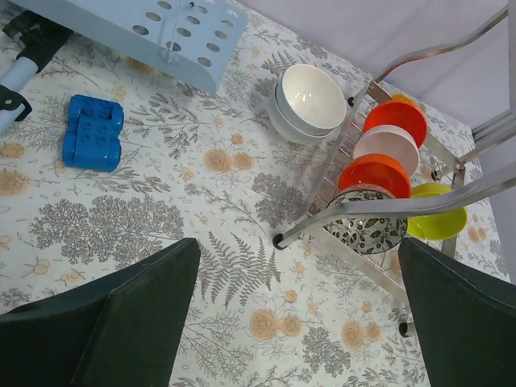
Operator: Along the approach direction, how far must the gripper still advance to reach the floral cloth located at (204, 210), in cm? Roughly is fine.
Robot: 20cm
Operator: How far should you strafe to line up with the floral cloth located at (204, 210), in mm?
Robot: 135mm to the left
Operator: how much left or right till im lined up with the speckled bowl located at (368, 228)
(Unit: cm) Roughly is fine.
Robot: 10cm to the right
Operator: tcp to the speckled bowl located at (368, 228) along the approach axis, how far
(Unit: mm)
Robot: 226mm
